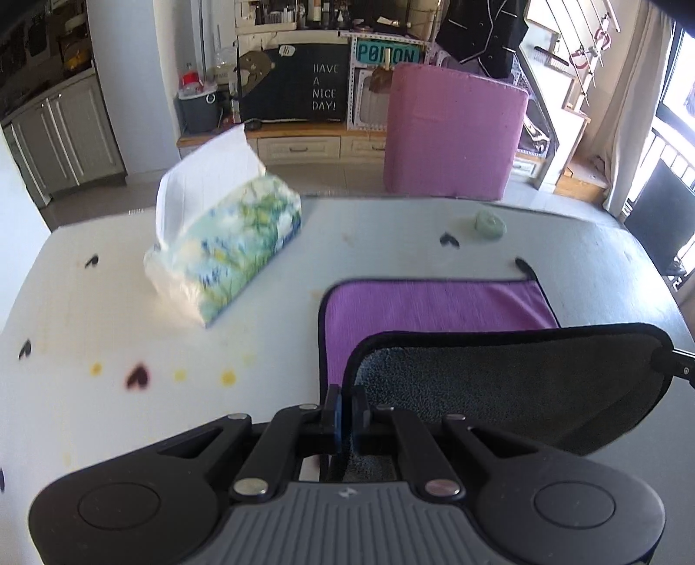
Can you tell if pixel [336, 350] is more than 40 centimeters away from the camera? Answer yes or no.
No
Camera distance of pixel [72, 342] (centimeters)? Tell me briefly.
Seen from the camera, pixel [72, 342] lies at a depth of 29 centimeters.
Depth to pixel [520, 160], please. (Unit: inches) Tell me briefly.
The distance from the camera to pixel [520, 160] is 71 inches.
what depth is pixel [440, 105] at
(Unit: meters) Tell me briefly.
From the lens, pixel [440, 105] is about 1.28 meters away.
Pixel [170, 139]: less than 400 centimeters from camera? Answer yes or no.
Yes
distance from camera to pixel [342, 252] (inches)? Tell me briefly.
Pixel [342, 252] has a depth from the camera of 15 inches.
